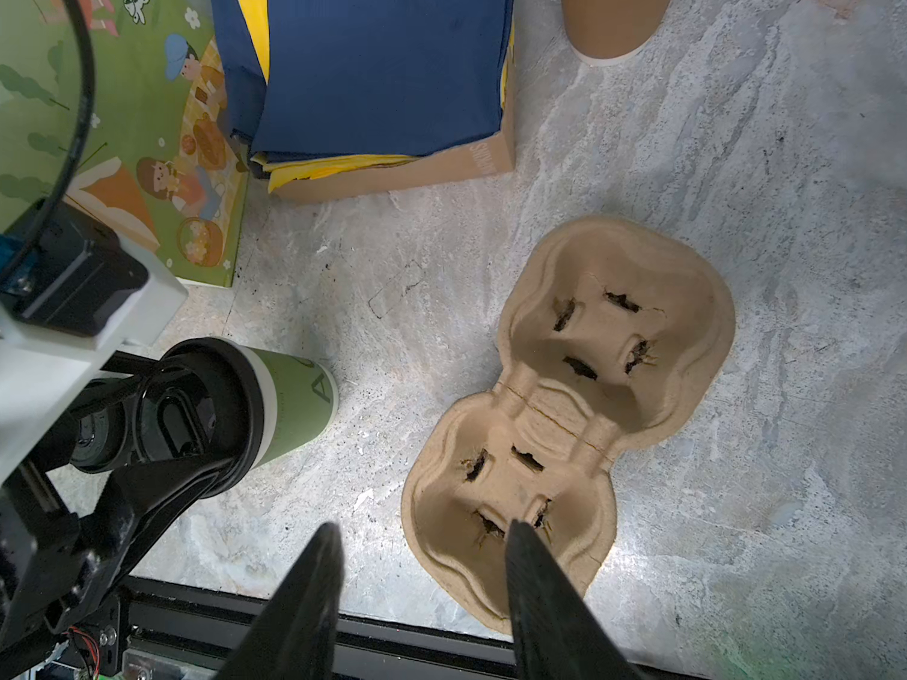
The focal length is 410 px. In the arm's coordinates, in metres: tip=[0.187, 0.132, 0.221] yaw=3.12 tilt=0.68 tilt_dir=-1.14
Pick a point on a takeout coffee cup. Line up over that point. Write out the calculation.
Takeout coffee cup: at (298, 396)
Going straight down, the gripper lands at: (509, 437)
Gap right in the picture ≈ -0.142 m
Gap up in the picture ≈ 0.022 m
Picture right, in the arm's axes = (cos(yaw), sin(yaw)) = (cos(3.12), sin(3.12)) = (-1.000, 0.022)
Picture up, in the arm's axes = (-sin(yaw), cos(yaw)) = (-0.022, -1.000)
Move = gap right × picture right + gap up × picture up = -0.142 × (-1.000, 0.022) + 0.022 × (-0.022, -1.000) = (0.142, -0.025) m
Target = tip + move = (0.187, 0.132) + (0.142, -0.025) = (0.329, 0.107) m
Distance to move = √(0.142² + (-0.025)²) = 0.144 m
Lined up before the move (within 0.02 m)? 0.144 ≥ 0.02, so no
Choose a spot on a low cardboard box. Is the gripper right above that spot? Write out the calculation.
Low cardboard box: at (428, 174)
Going straight down, the gripper lands at: (509, 437)
Gap right in the picture ≈ -0.059 m
Gap up in the picture ≈ 0.181 m
Picture right, in the arm's axes = (cos(yaw), sin(yaw)) = (cos(3.12), sin(3.12)) = (-1.000, 0.022)
Picture up, in the arm's axes = (-sin(yaw), cos(yaw)) = (-0.022, -1.000)
Move = gap right × picture right + gap up × picture up = -0.059 × (-1.000, 0.022) + 0.181 × (-0.022, -1.000) = (0.055, -0.182) m
Target = tip + move = (0.187, 0.132) + (0.055, -0.182) = (0.242, -0.050) m
Distance to move = √(0.055² + (-0.182)²) = 0.190 m
Lined up (within 0.02 m)? 0.190 ≥ 0.02, so no
